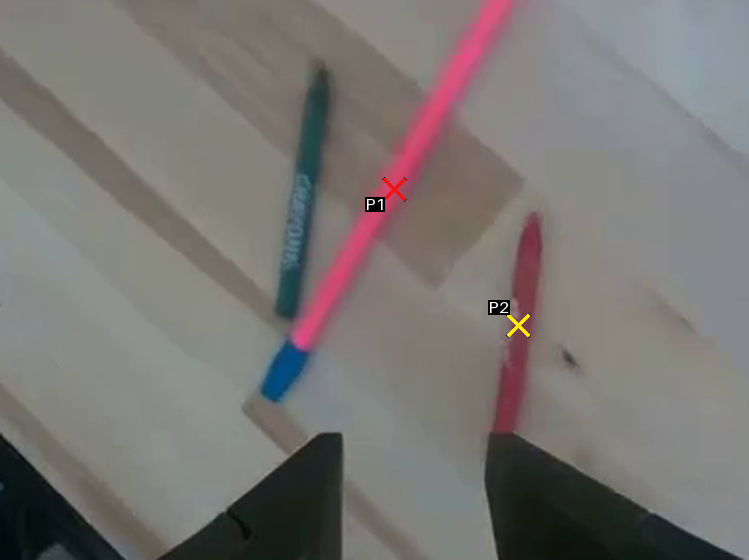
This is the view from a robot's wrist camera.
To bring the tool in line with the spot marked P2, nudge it right.
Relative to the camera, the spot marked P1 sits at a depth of 21.4 centimeters.
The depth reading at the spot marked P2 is 21.3 centimeters.
